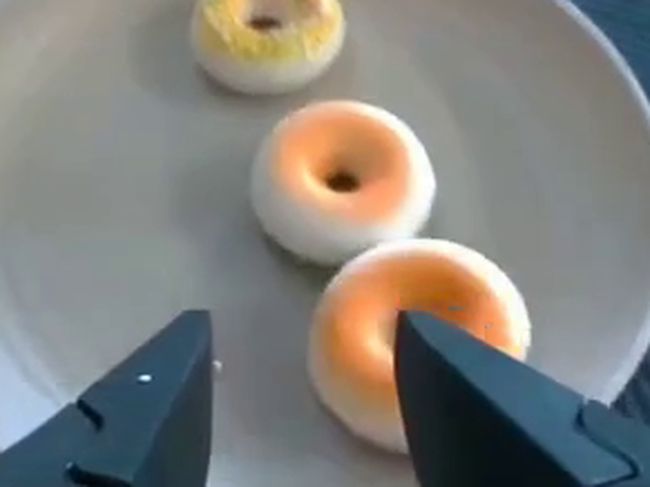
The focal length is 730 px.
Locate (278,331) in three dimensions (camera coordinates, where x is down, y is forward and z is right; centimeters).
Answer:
(2.2, 18.3, -1.2)

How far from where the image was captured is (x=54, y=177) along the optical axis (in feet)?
0.67

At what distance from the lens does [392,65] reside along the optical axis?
231mm

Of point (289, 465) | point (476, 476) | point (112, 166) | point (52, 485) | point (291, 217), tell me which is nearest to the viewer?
point (52, 485)

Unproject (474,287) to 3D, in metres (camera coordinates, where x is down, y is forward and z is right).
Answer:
(0.010, 0.170, 0.033)

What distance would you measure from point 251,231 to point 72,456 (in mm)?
140

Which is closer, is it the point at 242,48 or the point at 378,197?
the point at 378,197

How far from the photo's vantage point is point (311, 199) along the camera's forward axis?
0.18 m

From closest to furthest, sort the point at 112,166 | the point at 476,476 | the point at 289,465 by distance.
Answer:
the point at 476,476, the point at 289,465, the point at 112,166

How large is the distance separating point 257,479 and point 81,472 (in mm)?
106

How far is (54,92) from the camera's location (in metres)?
0.21

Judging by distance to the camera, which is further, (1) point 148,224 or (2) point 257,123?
(2) point 257,123

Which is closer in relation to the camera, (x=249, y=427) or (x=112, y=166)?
(x=249, y=427)

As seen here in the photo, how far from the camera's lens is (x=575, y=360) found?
164 millimetres

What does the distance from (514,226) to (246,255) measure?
71mm

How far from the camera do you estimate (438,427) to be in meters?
0.09

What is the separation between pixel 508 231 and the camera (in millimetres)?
198

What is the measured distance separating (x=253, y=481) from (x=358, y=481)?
2.3 centimetres

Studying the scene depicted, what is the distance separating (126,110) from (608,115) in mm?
138

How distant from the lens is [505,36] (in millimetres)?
220

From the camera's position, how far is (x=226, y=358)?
0.18 meters

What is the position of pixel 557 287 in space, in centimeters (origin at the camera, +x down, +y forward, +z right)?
(1.0, 18.0, 5.5)

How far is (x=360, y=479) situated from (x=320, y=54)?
12.3cm
